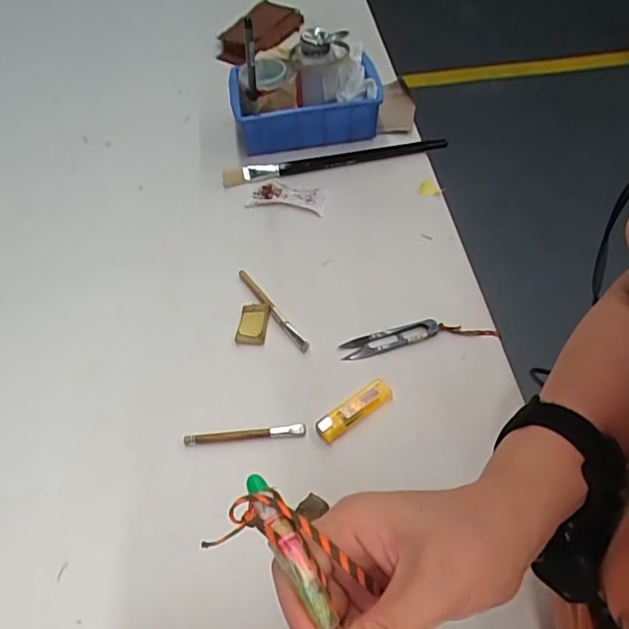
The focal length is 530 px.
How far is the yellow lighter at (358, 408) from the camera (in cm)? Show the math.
Edge pixels: (318, 436), (388, 385)
Actual size across the line of sight ≈ 8.1 cm
Size in the image = √((388 - 318)² + (436 - 385)²) = 87 px
Depth = focal length · actual size / size in the image = 530 · 8.1 / 87 = 49.3 cm
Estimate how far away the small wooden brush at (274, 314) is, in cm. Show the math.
Edge pixels: (239, 272), (307, 350)
Actual size across the line of sight ≈ 11.2 cm
Size in the image = √((307 - 239)² + (350 - 272)²) = 103 px
Depth = focal length · actual size / size in the image = 530 · 11.2 / 103 = 57.6 cm
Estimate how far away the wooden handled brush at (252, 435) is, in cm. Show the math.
Edge pixels: (183, 439), (306, 430)
Actual size across the line of sight ≈ 11.4 cm
Size in the image = √((306 - 183)² + (439 - 430)²) = 123 px
Depth = focal length · actual size / size in the image = 530 · 11.4 / 123 = 49.1 cm
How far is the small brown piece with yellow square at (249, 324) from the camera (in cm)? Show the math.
Edge pixels: (251, 303), (251, 345)
Actual size across the line of sight ≈ 4.4 cm
Size in the image = 345 - 303 = 42 px
Depth = focal length · actual size / size in the image = 530 · 4.4 / 42 = 55.5 cm
